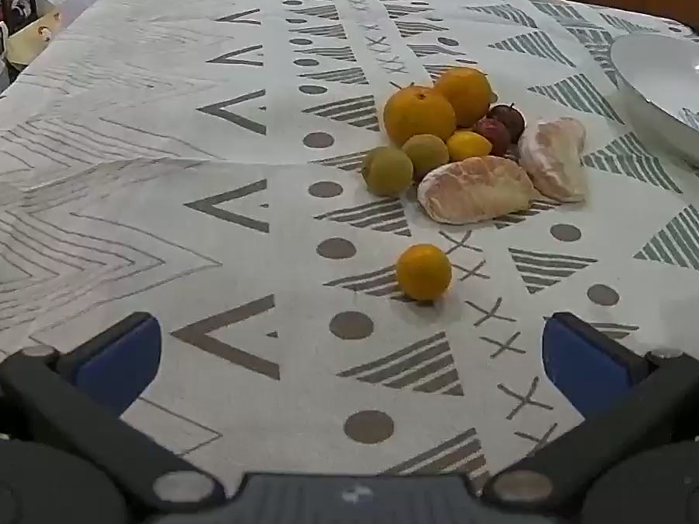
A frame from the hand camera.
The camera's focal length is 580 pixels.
Measured from the camera, the small orange at column 422, row 269 is 10 inches away.
The real width of the small orange at column 422, row 269 is roughly 1 inch.
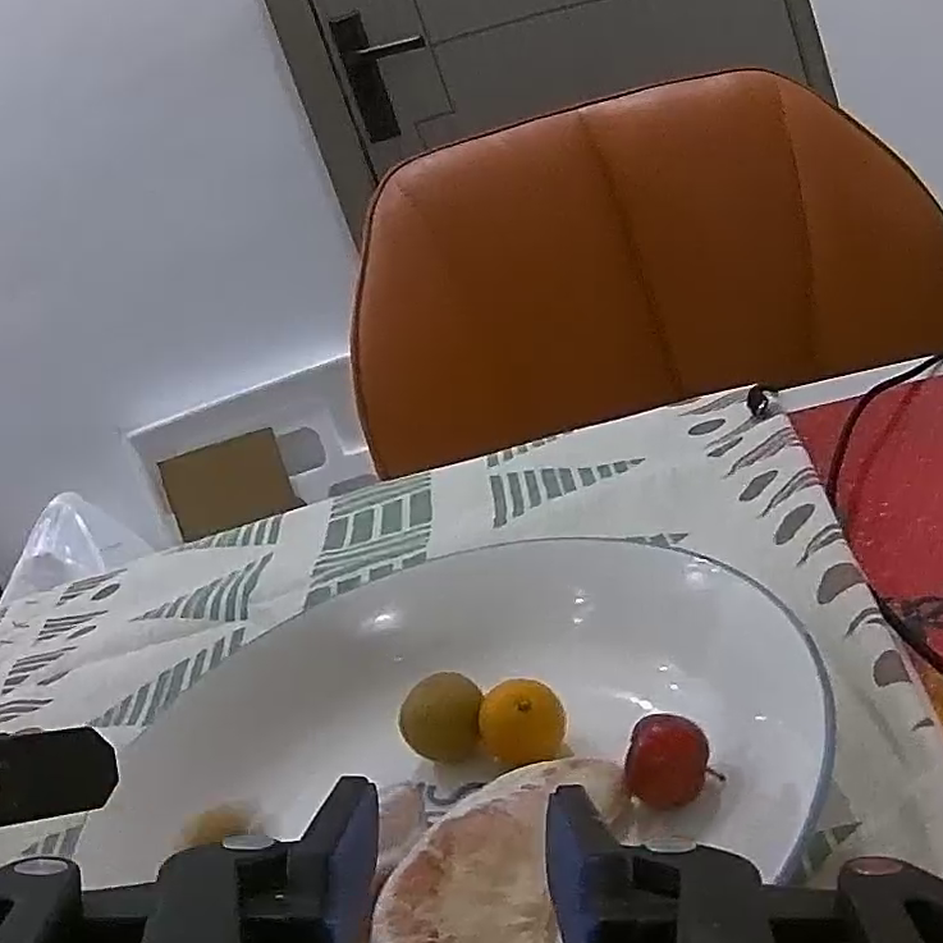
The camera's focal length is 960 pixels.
Measured from the camera, the small orange fruit at column 518, row 713 is 10 inches away.
The real width of the green fruit at column 440, row 713 is roughly 1 inch.
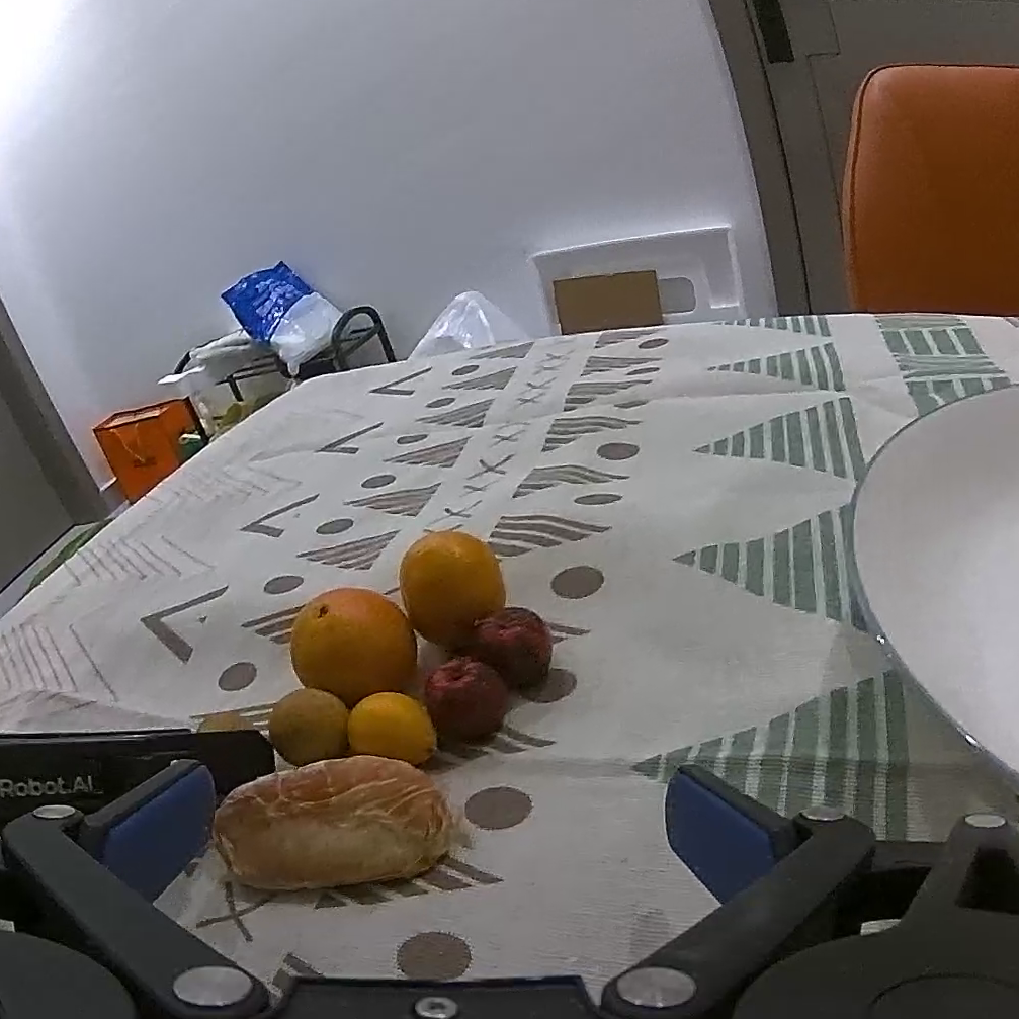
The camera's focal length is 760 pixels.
Measured from the camera, the white plate at column 1008, row 584 is 7 inches away.
